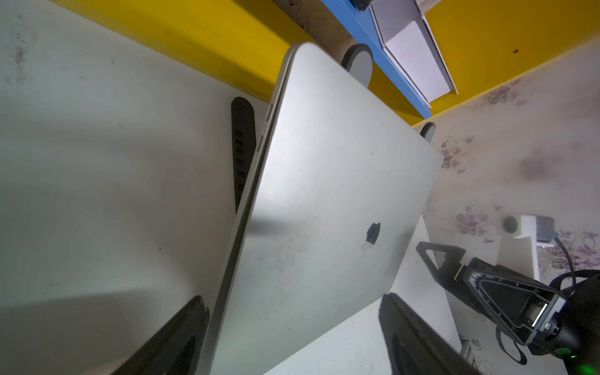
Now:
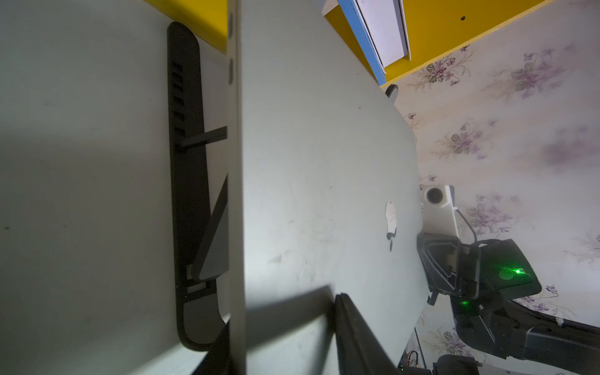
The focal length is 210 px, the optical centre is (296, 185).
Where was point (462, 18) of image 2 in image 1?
[515, 51]
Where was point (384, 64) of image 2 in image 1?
[429, 99]
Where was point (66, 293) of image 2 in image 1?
[187, 291]
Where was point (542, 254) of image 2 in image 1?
out of view
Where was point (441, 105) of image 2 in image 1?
[506, 127]
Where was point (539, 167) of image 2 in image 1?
out of view
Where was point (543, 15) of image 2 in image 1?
out of view
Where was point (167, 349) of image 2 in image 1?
hidden
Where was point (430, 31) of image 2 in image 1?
[478, 66]
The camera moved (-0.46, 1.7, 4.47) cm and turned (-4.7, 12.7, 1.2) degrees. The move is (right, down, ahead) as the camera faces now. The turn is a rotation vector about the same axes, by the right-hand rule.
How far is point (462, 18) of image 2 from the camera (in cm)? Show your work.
Match in image 1: (515, 51)
Lens distortion: small, but non-square pixels can throw off triangulation
Depth ≈ 33.2 cm
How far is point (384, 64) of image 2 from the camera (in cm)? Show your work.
Match in image 1: (429, 99)
Lens distortion: small, but non-square pixels can throw off triangulation
Depth ≈ 37.4 cm
